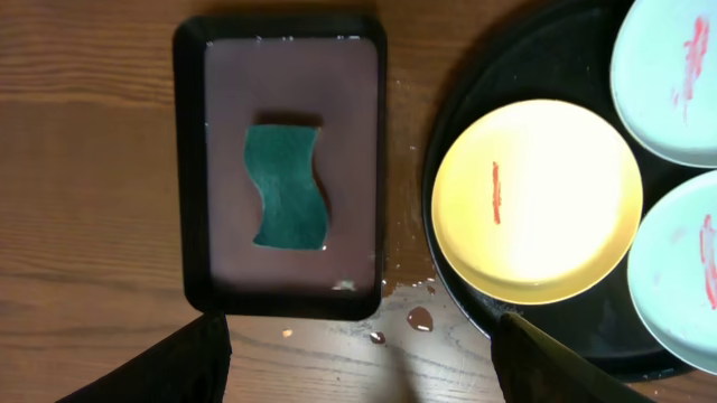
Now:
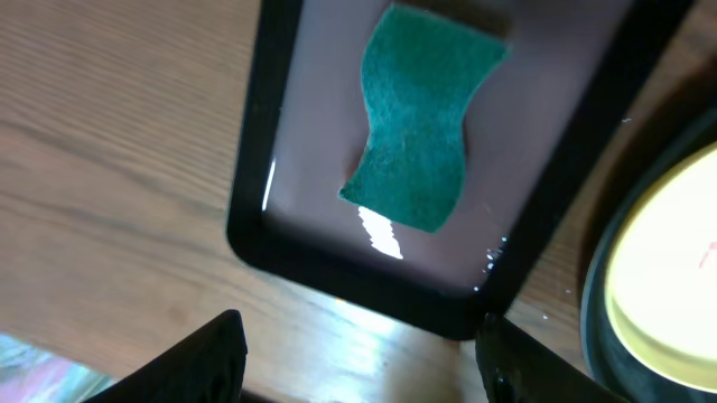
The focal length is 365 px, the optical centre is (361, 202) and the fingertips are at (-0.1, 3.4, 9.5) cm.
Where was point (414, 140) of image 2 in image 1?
[284, 194]
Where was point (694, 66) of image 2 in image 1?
[427, 109]
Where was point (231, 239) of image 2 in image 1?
[189, 297]
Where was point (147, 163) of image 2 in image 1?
[128, 272]
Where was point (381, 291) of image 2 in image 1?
[304, 307]
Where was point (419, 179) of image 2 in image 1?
[296, 217]
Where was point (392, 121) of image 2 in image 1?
[270, 188]
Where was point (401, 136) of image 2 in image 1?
[277, 194]
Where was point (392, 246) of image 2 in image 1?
[305, 273]
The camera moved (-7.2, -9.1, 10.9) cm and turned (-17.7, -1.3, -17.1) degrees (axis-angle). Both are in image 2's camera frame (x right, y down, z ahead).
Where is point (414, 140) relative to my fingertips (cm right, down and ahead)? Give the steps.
In image 1: (284, 194)
Lens distortion: small
Without the rotation = (284, 194) rotated by (17.7, 1.3, 17.1) degrees = (311, 55)
Disparity in x = 311 - 414 = -103 px
Pixels from centre = 311 - 361 = -50 px
Depth = (focal length * move right - pixels from centre * move ahead) / disparity = (365 * (-7.2) - (-50) * 10.9) / (-103) = (-2628 - (-545)) / (-103) = -2083 / (-103) = 20.2 cm
Right of the camera = (x - centre x) * depth / focal length = (414 - 361) * 20.2 / 365 = 2.9 cm
Down from the camera = (y - centre y) * depth / focal length = (140 - 202) * 20.2 / 365 = -3.4 cm
Offset = (right, down, depth) - fingertips = (2.9, -3.4, 20.2) - (-0.1, 3.4, 9.5) = (3.0, -6.8, 10.7) cm
Would the fingertips close on that exact spot? no
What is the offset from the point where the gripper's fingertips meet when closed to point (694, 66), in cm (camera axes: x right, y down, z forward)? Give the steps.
In image 1: (427, 109)
Lens distortion: small
Without the rotation = (427, 109) rotated by (17.7, 1.3, 17.1) degrees = (491, 5)
Disparity in x = 491 - 694 = -203 px
Pixels from centre = 491 - 361 = 130 px
Depth = (focal length * move right - pixels from centre * move ahead) / disparity = (365 * (-7.2) - 130 * 10.9) / (-203) = (-2628 - 1417) / (-203) = -4045 / (-203) = 19.9 cm
Right of the camera: about 18.4 cm
Down from the camera: about -7.5 cm
Offset = (right, down, depth) - fingertips = (18.4, -7.5, 19.9) - (-0.1, 3.4, 9.5) = (18.5, -10.9, 10.4) cm
Would the fingertips close on that exact spot? no
